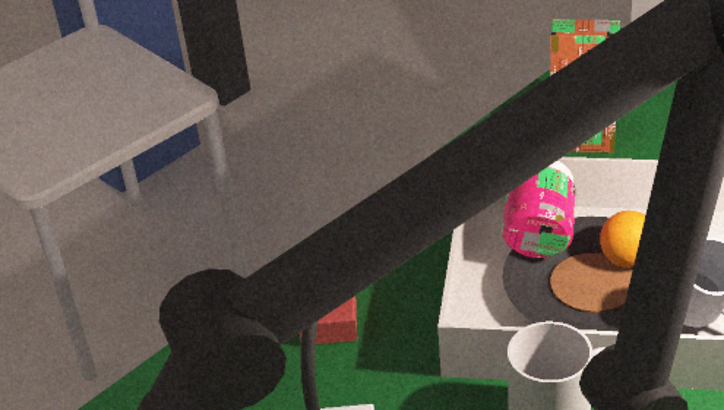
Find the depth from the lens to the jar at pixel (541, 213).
Approx. 146 cm
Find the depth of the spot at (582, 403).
Approx. 130 cm
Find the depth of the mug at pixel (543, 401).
Approx. 128 cm
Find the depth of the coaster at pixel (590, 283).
Approx. 150 cm
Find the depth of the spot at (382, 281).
Approx. 155 cm
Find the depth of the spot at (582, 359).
Approx. 133 cm
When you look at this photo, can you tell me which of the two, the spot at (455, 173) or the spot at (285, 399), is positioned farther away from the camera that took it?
The spot at (285, 399)
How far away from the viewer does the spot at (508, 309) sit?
Approx. 149 cm
